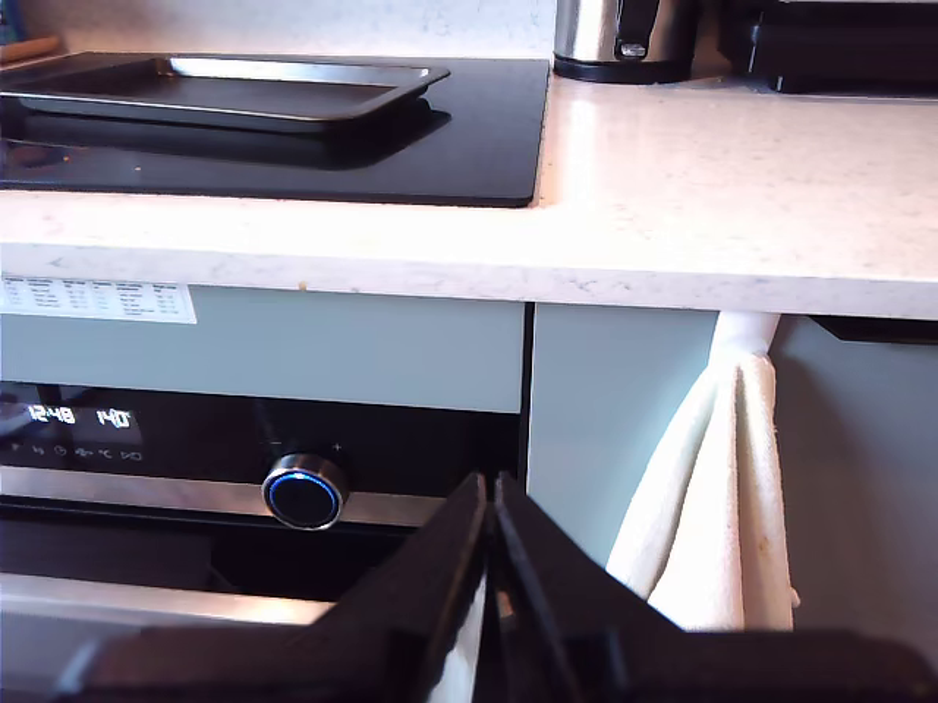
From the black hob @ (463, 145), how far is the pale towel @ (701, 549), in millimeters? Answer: Roughly 292 millimeters
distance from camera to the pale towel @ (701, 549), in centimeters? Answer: Roughly 33.2 centimeters
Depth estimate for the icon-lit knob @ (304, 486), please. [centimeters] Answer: Roughly 40.5 centimeters
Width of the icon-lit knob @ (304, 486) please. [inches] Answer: Roughly 1.9 inches
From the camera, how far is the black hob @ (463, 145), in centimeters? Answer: Roughly 45.1 centimeters
